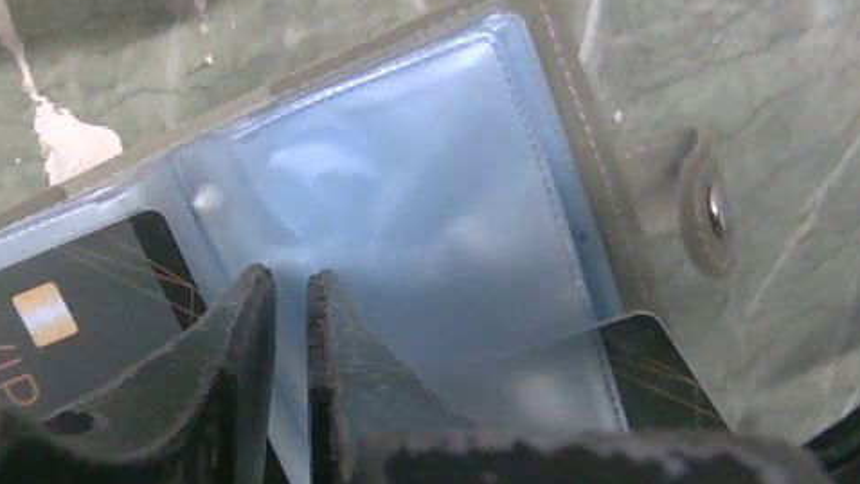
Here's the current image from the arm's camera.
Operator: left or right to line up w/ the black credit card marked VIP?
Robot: left
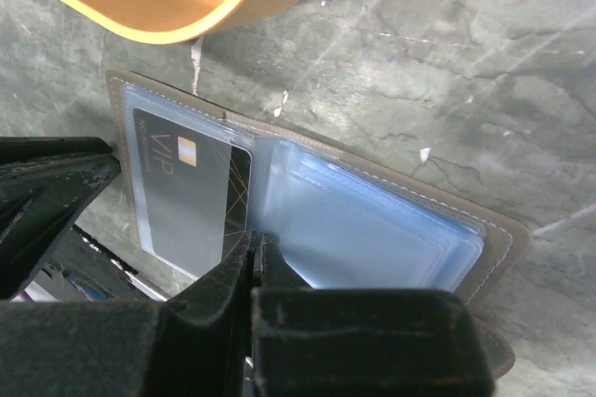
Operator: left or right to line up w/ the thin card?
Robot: left
